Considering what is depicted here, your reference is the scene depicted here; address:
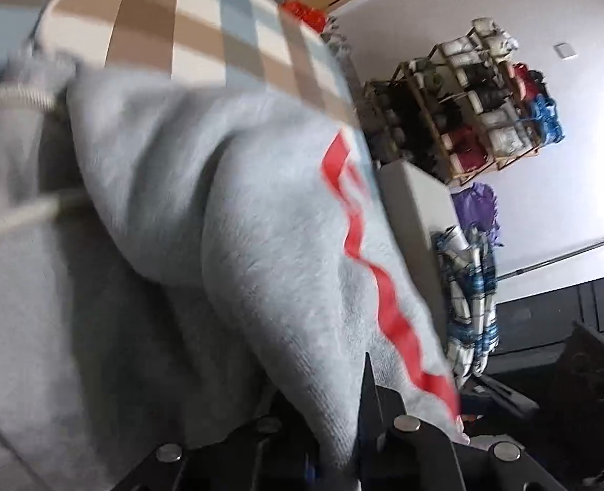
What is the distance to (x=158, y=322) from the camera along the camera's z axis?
15.2cm

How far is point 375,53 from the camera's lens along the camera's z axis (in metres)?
1.539

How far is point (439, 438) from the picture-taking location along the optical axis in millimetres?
67

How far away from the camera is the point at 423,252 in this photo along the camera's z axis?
46.2cm

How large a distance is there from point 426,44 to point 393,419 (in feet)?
5.904

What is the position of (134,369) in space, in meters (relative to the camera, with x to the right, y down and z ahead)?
(-0.087, 0.059, 0.140)

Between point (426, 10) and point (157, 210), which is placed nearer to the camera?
point (157, 210)

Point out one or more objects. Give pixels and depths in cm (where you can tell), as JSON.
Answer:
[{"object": "checked cloth", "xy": [163, 23]}, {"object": "purple cloth", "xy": [481, 207], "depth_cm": 107.8}, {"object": "grey sweatshirt", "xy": [211, 238], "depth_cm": 10.8}]

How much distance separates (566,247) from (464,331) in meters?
1.058

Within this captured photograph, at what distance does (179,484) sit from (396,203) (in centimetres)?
47.9

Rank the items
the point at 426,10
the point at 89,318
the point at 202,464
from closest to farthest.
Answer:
the point at 202,464 → the point at 89,318 → the point at 426,10

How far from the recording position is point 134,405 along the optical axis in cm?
13.3

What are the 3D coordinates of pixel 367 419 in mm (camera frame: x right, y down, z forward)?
(19, 52, 85)

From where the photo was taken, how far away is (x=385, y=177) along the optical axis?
497mm

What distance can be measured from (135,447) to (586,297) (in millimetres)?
1965

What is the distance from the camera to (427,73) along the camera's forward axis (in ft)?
3.793

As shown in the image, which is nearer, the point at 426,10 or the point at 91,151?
the point at 91,151

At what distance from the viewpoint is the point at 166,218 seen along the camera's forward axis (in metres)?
0.120
